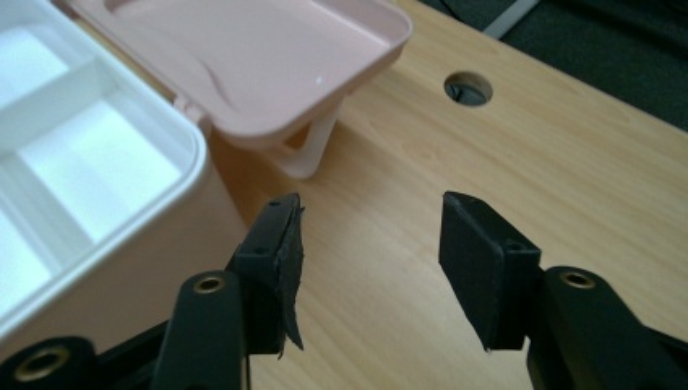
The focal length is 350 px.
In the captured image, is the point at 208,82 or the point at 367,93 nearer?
the point at 208,82

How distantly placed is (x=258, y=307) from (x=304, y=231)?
21.4 cm

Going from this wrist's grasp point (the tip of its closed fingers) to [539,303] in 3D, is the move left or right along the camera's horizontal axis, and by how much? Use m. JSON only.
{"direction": "right", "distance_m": 0.029}

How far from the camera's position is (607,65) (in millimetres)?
1283

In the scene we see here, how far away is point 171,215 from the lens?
0.519 feet

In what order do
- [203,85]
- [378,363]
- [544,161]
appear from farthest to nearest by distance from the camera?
[544,161] → [378,363] → [203,85]

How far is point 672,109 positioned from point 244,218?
60.17 inches

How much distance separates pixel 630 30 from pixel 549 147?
5.001 ft

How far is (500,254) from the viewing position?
0.228ft

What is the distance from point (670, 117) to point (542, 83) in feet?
3.962

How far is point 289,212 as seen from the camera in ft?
0.297

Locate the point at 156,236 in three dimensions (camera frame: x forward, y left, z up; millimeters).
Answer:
(159, 85, -19)

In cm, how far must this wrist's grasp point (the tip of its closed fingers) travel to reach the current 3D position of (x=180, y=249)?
11.8

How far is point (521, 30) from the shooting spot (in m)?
1.372

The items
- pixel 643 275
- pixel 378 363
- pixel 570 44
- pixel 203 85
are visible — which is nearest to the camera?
pixel 203 85

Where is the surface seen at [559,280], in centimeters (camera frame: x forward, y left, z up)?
(6.6, -4.1, -1.6)

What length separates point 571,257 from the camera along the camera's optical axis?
0.277m

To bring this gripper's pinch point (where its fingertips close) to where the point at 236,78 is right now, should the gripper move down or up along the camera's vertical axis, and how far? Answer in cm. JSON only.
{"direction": "up", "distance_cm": 8.7}

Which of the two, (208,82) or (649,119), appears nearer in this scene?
(208,82)

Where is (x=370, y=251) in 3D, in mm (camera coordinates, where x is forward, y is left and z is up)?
(278, -22, -44)

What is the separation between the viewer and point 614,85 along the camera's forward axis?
1.239 meters

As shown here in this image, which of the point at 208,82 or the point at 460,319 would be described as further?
the point at 460,319

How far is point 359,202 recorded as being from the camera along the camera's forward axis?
29.8 cm

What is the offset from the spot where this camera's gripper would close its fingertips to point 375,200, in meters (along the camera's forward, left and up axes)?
(0.187, -0.018, 0.001)

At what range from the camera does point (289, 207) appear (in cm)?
9.3

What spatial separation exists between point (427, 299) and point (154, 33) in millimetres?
284

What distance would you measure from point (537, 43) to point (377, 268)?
4.699 ft
